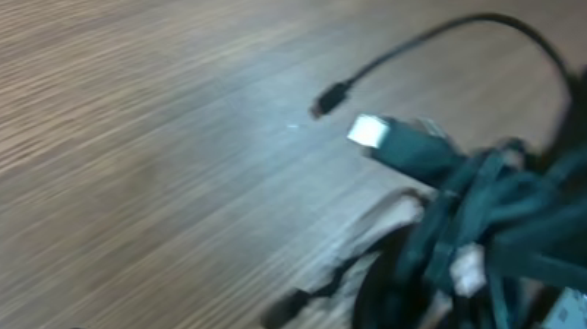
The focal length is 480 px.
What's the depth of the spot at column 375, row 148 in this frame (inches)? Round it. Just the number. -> 6
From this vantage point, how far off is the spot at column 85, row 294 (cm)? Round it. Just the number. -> 25
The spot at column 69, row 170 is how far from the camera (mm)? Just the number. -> 257
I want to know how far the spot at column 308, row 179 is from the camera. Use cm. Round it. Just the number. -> 35
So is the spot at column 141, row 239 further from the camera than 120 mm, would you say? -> Yep.
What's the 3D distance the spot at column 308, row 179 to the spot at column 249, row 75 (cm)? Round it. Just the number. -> 9
